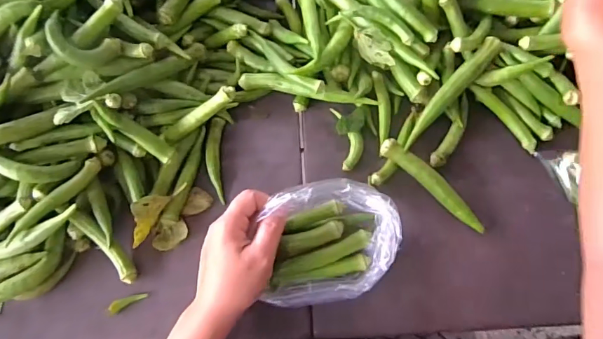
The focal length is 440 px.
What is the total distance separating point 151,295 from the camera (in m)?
0.461

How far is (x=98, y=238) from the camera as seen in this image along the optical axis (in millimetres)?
455

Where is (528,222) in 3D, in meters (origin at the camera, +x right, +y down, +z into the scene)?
(0.249, 0.058, 0.487)

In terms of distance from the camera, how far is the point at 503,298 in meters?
0.470

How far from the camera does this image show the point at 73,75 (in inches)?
17.94

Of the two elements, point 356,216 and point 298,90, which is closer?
point 356,216

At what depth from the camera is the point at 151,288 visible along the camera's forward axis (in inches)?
18.31

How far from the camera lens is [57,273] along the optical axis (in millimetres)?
460

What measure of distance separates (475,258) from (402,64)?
0.230 metres

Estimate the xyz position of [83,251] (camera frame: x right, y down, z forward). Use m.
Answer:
(-0.233, 0.088, 0.474)

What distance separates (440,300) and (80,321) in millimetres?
375

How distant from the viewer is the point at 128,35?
48.3 centimetres

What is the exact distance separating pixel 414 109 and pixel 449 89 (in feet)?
0.172

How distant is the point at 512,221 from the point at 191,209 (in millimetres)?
355

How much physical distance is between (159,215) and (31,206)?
0.119m

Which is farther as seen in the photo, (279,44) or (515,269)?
(279,44)

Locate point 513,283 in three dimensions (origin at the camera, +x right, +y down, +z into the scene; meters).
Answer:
(0.226, 0.121, 0.472)

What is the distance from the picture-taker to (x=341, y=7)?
0.524 metres

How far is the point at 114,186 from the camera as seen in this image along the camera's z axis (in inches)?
19.38

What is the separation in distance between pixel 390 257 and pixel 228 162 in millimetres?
210
